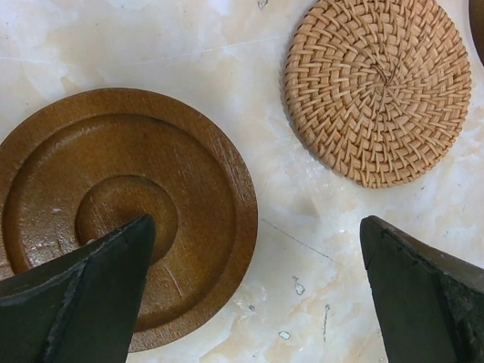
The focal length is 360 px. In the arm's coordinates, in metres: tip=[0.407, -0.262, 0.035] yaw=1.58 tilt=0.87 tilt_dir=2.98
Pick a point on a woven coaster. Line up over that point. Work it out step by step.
Woven coaster: at (379, 77)
Going straight down, the gripper lands at: (253, 222)
Offset right in the picture ~ 0.062 m
Offset up in the picture ~ 0.066 m
Picture right, in the arm's axes = (cos(yaw), sin(yaw)) = (cos(1.58), sin(1.58)) = (-0.009, 1.000)
Picture up, in the arm's axes = (-sin(yaw), cos(yaw)) = (-1.000, -0.009)
Move = offset right * picture right + offset up * picture up = 0.062 * (-0.009, 1.000) + 0.066 * (-1.000, -0.009) = (-0.067, 0.061) m
New position = tip + move = (0.407, -0.262) + (-0.067, 0.061) = (0.340, -0.201) m
Length of the move = sqrt((-0.067)**2 + 0.061**2) = 0.091 m
Lined up before moving (within 0.02 m)? 0.091 >= 0.02, so no
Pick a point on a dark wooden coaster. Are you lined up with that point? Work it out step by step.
Dark wooden coaster: at (103, 158)
Going straight down, the gripper lands at: (253, 222)
Offset right in the picture ~ -0.062 m
Offset up in the picture ~ 0.028 m
Picture right, in the arm's axes = (cos(yaw), sin(yaw)) = (cos(1.58), sin(1.58)) = (-0.009, 1.000)
Picture up, in the arm's axes = (-sin(yaw), cos(yaw)) = (-1.000, -0.009)
Move = offset right * picture right + offset up * picture up = -0.062 * (-0.009, 1.000) + 0.028 * (-1.000, -0.009) = (-0.027, -0.062) m
New position = tip + move = (0.407, -0.262) + (-0.027, -0.062) = (0.380, -0.324) m
Length of the move = sqrt((-0.027)**2 + (-0.062)**2) = 0.068 m
Lined up (within 0.02 m)? 0.068 >= 0.02, so no
